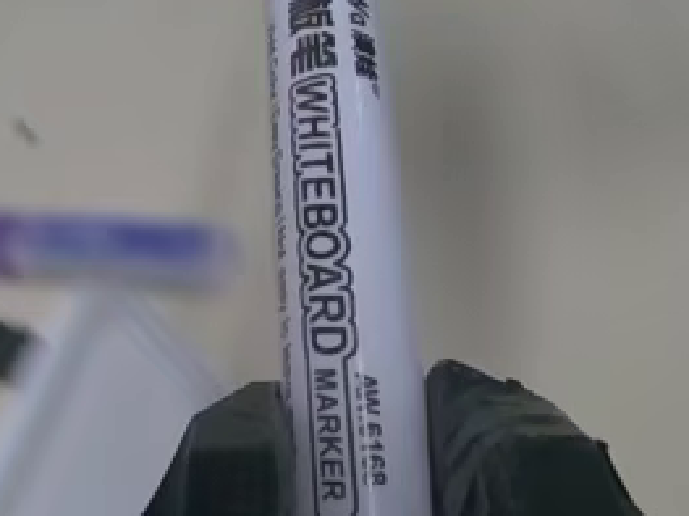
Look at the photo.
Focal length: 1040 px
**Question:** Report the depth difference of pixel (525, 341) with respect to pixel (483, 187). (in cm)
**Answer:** -6.1 cm

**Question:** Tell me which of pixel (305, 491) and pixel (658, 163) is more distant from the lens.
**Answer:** Pixel (658, 163)

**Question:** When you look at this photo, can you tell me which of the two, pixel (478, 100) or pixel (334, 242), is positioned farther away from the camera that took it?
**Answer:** Pixel (478, 100)

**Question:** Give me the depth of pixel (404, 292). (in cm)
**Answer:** 9.9 cm

